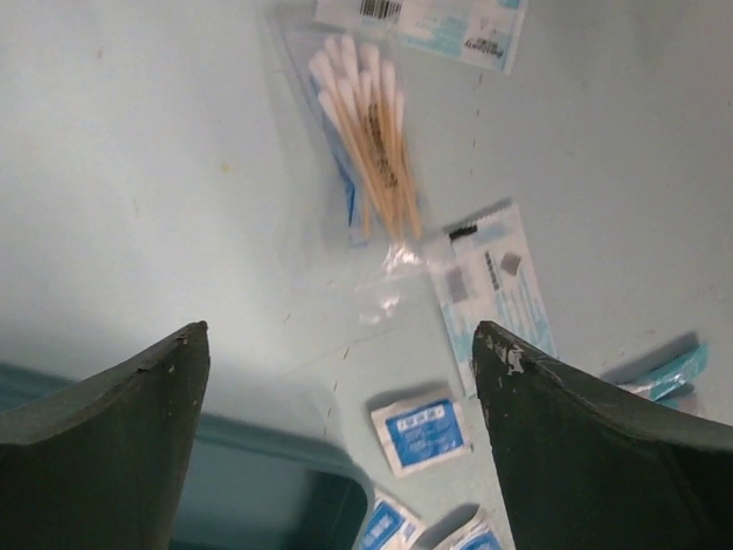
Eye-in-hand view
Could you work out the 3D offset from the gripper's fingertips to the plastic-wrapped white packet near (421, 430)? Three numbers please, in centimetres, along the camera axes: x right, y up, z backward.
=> [4.5, -7.1, -13.4]
